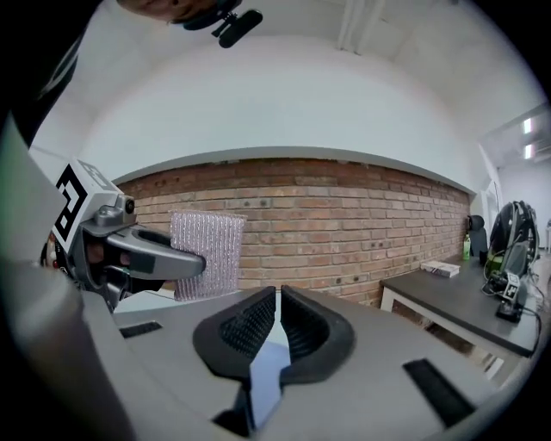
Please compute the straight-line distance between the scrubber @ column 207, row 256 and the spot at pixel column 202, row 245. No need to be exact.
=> 14 millimetres.
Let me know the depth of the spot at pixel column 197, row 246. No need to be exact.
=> 127 millimetres.
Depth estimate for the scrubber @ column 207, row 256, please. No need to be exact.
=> 132 millimetres.
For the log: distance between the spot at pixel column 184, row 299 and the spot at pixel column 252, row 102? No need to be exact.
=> 872 millimetres.
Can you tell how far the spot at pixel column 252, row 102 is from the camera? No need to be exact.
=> 565 millimetres.
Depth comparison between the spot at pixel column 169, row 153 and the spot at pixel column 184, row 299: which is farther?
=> The spot at pixel column 169, row 153.
